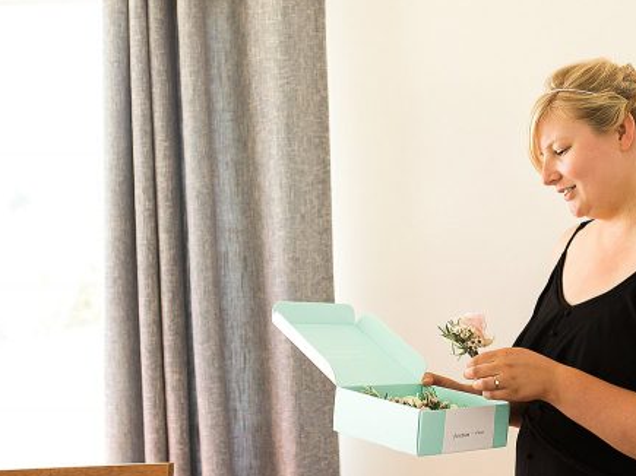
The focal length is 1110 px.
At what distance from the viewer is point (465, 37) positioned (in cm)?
274

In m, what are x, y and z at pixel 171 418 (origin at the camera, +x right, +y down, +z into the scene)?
(-0.34, 0.42, 2.65)

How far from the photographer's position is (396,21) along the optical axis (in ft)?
9.07

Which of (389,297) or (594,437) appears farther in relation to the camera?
(389,297)

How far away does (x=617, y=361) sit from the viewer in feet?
5.49

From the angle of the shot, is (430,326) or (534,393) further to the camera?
(430,326)

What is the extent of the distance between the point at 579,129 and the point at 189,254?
1.20 meters

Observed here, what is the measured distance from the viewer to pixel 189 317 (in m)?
2.70

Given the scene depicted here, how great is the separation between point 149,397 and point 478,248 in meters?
0.87

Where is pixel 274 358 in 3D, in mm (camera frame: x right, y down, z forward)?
(-103, 290, 2683)

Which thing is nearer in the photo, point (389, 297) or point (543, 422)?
point (543, 422)

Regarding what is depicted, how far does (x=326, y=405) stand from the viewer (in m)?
2.65

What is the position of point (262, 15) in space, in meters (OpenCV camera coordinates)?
(-0.13, -0.53, 2.64)

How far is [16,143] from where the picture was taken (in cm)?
300

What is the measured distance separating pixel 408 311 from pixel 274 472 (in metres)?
0.51

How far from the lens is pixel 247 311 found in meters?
2.69

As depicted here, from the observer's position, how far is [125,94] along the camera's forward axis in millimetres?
2690

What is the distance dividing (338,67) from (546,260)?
0.71 meters

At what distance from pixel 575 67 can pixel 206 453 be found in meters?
1.36

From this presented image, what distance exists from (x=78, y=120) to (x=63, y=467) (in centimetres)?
111

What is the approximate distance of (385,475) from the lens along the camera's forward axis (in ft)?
9.19
